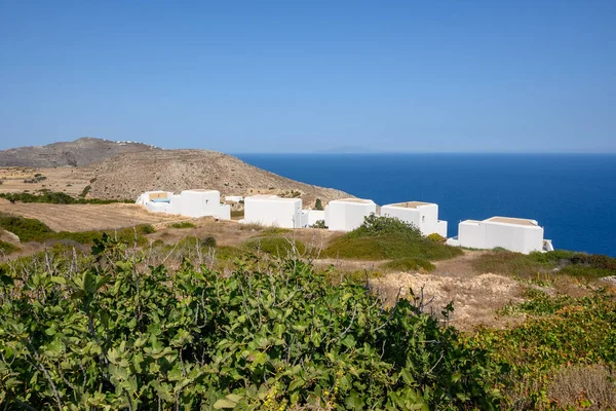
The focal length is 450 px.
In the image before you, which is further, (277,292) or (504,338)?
(504,338)

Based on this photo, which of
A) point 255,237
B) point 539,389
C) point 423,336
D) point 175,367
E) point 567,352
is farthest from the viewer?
point 255,237

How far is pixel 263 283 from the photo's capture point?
4281mm

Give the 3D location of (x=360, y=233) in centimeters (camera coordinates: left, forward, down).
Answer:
(-300, 2580, 160)

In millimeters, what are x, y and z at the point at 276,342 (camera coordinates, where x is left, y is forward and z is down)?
(191, 2773, 836)

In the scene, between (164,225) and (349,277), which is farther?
(164,225)

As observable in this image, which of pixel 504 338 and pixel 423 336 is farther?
pixel 504 338

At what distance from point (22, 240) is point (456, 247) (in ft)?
73.9

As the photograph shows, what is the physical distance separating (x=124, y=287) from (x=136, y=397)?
1.24 meters

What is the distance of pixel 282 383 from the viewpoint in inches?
111

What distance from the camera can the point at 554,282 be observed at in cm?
1514

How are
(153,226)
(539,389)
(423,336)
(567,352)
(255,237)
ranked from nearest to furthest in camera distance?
(423,336)
(539,389)
(567,352)
(255,237)
(153,226)

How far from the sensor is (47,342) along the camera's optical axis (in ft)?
9.70

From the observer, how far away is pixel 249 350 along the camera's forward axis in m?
2.84

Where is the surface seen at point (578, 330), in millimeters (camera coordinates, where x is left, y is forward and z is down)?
(-5065, 8516, 2335)

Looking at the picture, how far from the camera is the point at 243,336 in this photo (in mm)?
3217

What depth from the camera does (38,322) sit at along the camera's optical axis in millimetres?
3240

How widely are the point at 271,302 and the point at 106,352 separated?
4.16ft

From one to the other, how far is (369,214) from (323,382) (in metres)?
26.4

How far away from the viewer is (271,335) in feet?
9.63

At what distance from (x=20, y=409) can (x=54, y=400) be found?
23cm

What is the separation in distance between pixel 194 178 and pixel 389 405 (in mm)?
63140

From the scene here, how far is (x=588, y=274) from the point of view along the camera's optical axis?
1730cm
